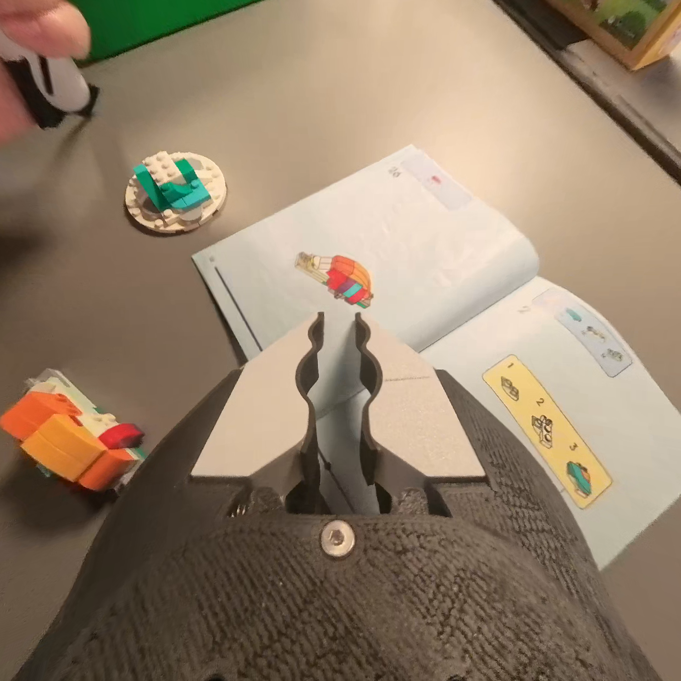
Is it the case that the booklet @ (387, 236) lies farther from the camera than the tabletop @ (331, 92)?
=> no
does pixel (335, 156) sit further than 0.09 m away from the lens
=> yes
Please identify which of pixel (643, 616) and pixel (146, 470) is nearest the camera.
=> pixel (146, 470)
I need to know which of pixel (191, 296) and pixel (250, 164) is farther from the camera.
=> pixel (250, 164)
